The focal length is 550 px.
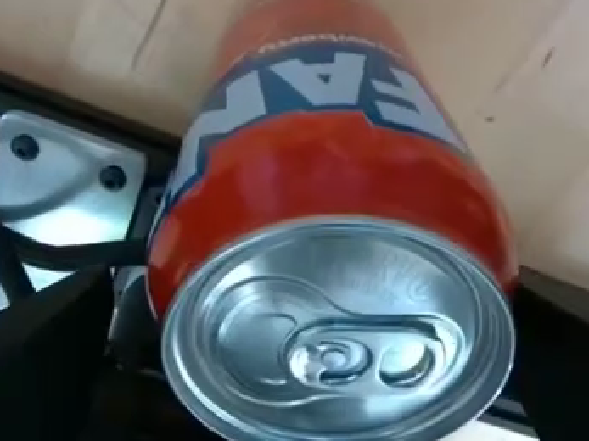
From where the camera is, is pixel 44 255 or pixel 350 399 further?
pixel 44 255

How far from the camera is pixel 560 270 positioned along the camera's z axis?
0.792 ft

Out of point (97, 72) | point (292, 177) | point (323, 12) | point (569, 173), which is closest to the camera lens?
point (292, 177)

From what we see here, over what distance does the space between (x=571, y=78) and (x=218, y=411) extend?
0.165m

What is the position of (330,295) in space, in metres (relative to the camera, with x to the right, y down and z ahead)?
(0.005, 0.011, 0.081)

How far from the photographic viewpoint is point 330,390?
0.297 ft

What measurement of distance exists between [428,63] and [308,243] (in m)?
0.130

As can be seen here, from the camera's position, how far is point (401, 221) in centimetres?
7.6

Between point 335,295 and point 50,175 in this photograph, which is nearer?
point 335,295

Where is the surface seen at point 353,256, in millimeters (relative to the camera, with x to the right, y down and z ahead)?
(8, 5, 78)

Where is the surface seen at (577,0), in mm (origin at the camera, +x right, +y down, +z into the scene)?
(87, -68, 174)

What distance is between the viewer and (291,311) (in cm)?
8.2

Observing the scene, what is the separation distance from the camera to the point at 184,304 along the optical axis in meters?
0.080

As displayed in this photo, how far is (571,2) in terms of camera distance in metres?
0.174

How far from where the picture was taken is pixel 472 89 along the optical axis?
19.1 cm

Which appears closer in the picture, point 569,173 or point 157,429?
point 157,429

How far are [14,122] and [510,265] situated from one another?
162 millimetres

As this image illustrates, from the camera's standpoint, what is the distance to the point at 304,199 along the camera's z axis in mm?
76

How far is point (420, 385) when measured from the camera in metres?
0.091

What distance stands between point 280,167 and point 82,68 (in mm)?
133

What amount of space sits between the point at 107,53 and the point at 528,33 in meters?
0.138

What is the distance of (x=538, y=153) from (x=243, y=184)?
16.1 cm

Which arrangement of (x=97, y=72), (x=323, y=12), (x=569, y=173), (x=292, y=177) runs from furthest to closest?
(x=569, y=173) > (x=97, y=72) > (x=323, y=12) > (x=292, y=177)
